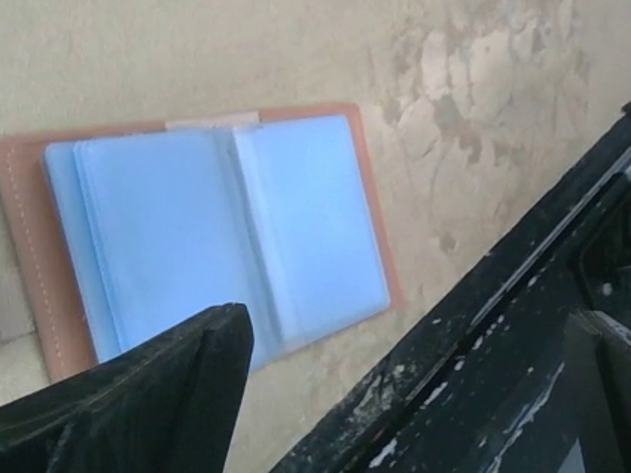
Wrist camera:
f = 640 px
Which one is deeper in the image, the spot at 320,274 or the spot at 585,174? spot at 585,174
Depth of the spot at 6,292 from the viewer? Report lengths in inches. 9.0
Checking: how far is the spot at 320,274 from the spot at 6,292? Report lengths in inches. 4.7
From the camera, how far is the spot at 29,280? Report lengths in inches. 9.1
